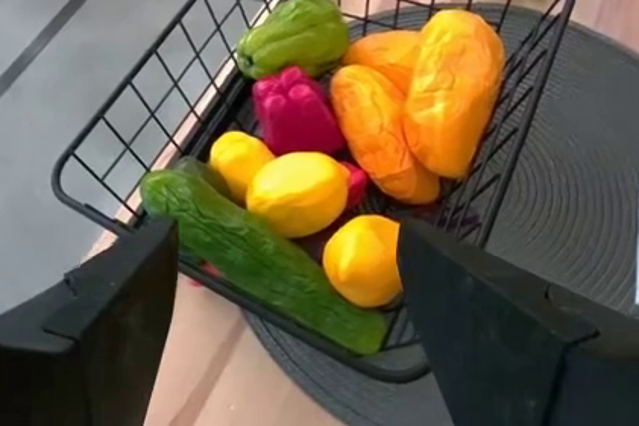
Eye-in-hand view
Query: Looking from the bottom of the picture upward, is the cucumber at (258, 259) seen later than the green avocado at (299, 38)?
Result: no
Query: Zoomed in at the bottom of this image and scrolling up, which of the green avocado or the cucumber comes into view first?
Result: the cucumber
